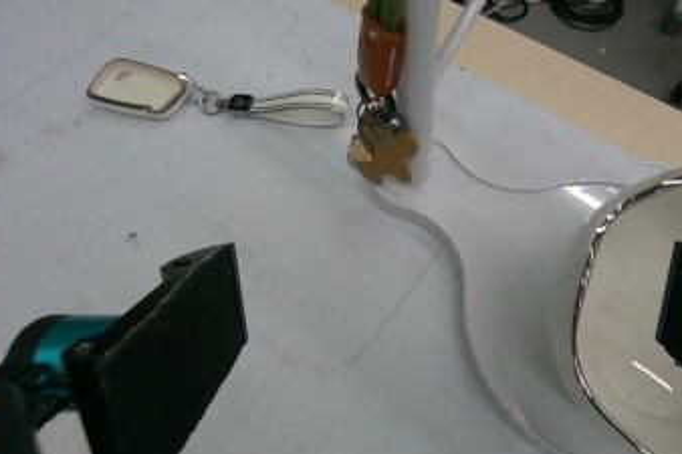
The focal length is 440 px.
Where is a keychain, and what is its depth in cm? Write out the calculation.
Position in the image: (134, 87)
Opposite edges: (93, 81), (344, 119)
Size in the image = sqrt((344 - 93)^2 + (119 - 81)^2) = 254 px
Physical size ≈ 18.9 cm
Depth = focal length * physical size / size in the image = 440 * 18.9 / 254 = 32.7 cm
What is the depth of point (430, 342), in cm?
25.1
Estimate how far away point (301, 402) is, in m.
0.24
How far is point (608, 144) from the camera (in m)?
0.31
